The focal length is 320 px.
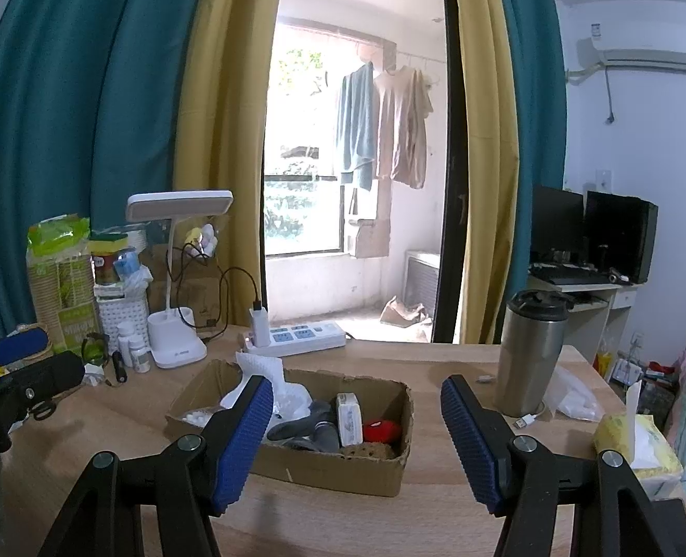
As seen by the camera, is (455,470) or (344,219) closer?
(455,470)

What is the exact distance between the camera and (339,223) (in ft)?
8.68

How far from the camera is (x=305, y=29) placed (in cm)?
163.4

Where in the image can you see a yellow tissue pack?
(639, 449)

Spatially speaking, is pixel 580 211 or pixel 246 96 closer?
pixel 246 96

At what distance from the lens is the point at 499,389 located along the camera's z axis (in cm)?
38.9

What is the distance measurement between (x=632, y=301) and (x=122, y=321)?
2.13 m

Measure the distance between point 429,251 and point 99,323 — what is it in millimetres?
2623

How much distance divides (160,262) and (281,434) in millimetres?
437

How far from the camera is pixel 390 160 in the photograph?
1807 millimetres

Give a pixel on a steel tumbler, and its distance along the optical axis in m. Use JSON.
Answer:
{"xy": [530, 353], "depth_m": 0.339}

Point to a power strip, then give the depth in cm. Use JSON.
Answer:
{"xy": [299, 340], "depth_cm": 56.6}

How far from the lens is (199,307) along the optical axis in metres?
0.62

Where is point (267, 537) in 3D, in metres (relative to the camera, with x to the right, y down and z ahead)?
(-0.072, 0.233, 0.214)

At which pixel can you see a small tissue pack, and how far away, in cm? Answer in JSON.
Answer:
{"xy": [349, 419], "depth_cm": 30.5}

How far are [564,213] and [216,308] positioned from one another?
1.63 meters

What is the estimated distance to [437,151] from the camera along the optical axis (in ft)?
5.43

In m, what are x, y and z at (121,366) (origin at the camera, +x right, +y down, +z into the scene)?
(-0.383, 0.145, 0.442)

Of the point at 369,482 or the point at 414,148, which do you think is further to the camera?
the point at 414,148

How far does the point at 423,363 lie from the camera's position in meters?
0.53

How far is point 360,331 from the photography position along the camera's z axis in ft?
7.92
